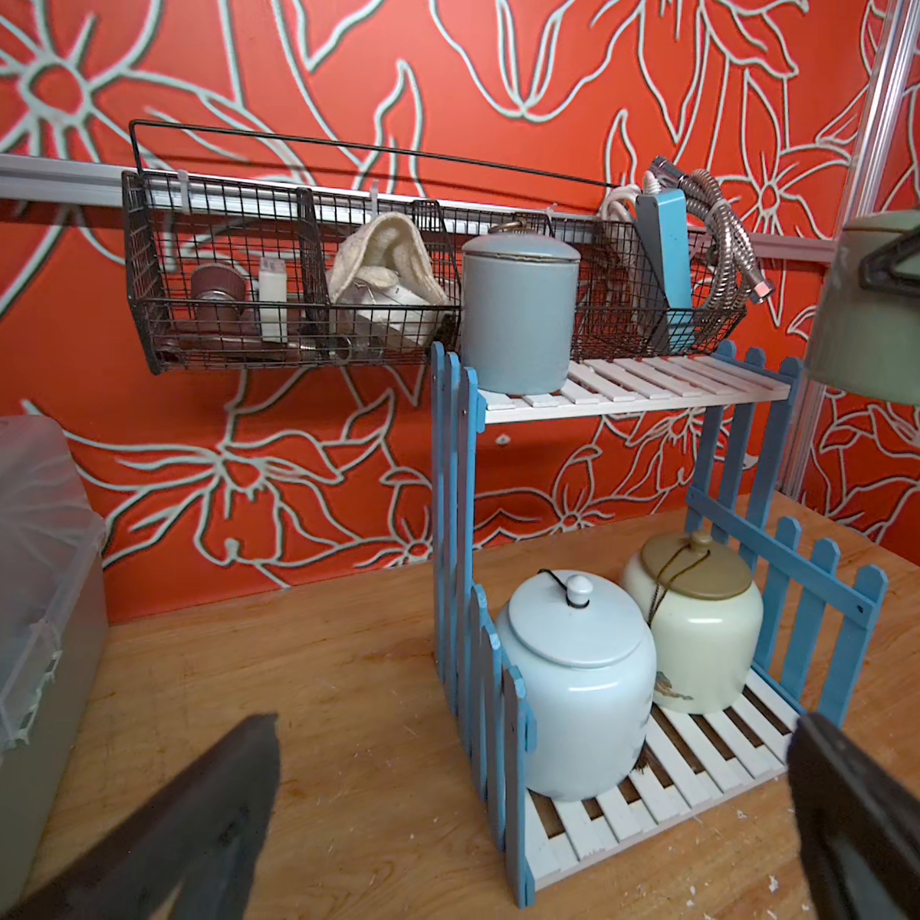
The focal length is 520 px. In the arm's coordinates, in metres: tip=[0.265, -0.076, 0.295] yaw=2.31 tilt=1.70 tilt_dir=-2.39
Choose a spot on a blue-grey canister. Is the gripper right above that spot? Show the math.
Blue-grey canister: pixel (521, 270)
Where the gripper would land: below the image
Gap right in the image ≈ -0.008 m
Gap up in the image ≈ 0.254 m
Image right, in the arm's axes = (cos(yaw), sin(yaw)) = (cos(2.31), sin(2.31)) = (-0.674, 0.739)
Image up, in the arm's axes = (-sin(yaw), cos(yaw)) = (-0.739, -0.674)
Move = gap right * image right + gap up * image up = -0.008 * (-0.674, 0.739) + 0.254 * (-0.739, -0.674) = (-0.182, -0.177) m
New position = tip + move = (0.265, -0.076) + (-0.182, -0.177) = (0.083, -0.253) m
Length of the move = sqrt((-0.182)^2 + (-0.177)^2) = 0.254 m
Lined up (within 0.02 m)? 0.254 >= 0.02, so no
